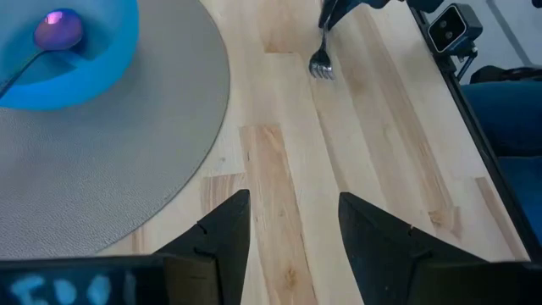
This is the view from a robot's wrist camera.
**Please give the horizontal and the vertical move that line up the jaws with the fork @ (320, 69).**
39 millimeters to the right and 42 millimeters up

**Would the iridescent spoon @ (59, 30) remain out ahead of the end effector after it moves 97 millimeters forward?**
yes

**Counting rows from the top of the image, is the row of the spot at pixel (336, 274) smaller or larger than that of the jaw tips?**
larger

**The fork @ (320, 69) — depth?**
290 millimeters

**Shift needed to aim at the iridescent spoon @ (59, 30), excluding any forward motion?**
209 millimeters to the left and 78 millimeters up

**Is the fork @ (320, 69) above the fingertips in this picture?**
yes

